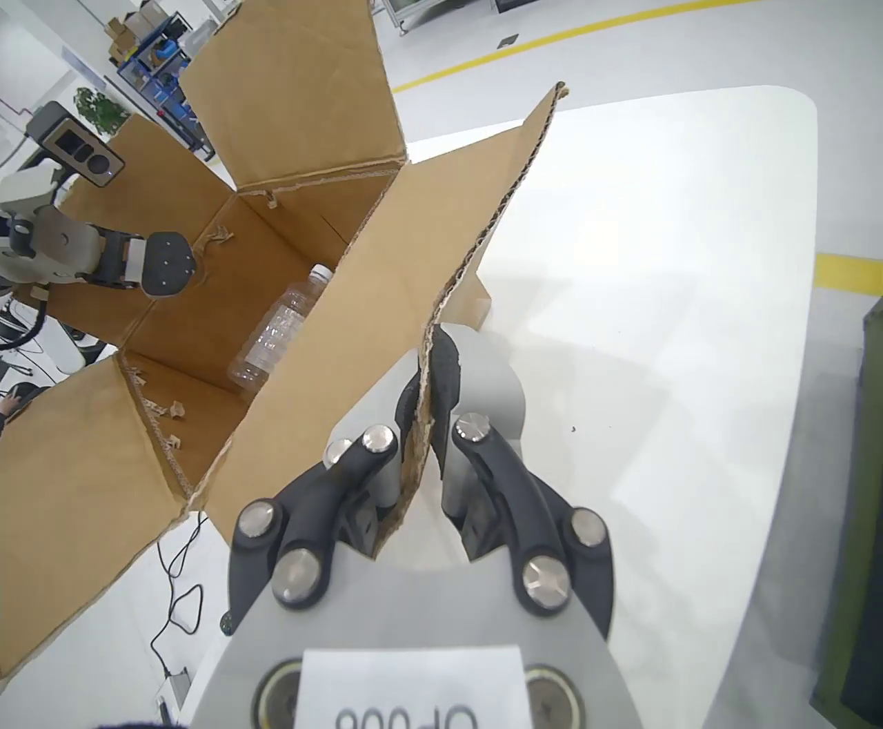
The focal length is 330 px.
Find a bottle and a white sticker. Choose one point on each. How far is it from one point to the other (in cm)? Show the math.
Bottle: pixel (243, 375), depth: about 40.0 cm
White sticker: pixel (452, 687), depth: about 4.6 cm
Difference across the image: about 22.9 cm
Depth difference = 40.0 - 4.6 = 35.4 cm
Total distance = sqrt(difference across the image^2 + depth difference^2) = sqrt(22.9^2 + 35.4^2) = 42.2 cm
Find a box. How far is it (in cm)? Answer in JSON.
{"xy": [96, 482], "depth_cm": 19.1}
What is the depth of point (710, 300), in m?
0.231
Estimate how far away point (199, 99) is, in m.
0.313
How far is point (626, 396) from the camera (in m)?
0.234
